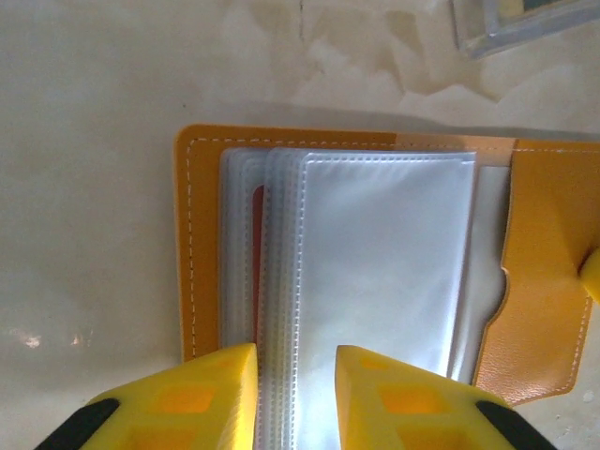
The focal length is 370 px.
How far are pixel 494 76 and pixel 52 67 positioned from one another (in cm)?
11.8

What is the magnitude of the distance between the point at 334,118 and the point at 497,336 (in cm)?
10.2

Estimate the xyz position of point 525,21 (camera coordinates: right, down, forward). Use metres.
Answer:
(0.060, -0.053, 0.094)

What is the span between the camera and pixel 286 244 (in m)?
0.09

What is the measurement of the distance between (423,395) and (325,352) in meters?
0.03

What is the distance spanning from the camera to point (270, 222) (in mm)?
87

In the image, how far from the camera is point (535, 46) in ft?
0.37

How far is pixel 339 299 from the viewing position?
3.82 inches

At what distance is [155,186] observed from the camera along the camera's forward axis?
0.09 m

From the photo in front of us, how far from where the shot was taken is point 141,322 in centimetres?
9.5

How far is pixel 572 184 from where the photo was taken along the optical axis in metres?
0.13

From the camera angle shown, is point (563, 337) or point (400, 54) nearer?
point (400, 54)

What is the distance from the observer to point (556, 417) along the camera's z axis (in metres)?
0.17

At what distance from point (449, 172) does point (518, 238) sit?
45 mm

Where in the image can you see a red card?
(255, 272)

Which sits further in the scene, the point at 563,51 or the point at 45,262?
the point at 563,51

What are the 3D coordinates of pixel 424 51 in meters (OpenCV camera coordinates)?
(0.036, -0.049, 0.102)

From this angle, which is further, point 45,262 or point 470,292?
point 470,292
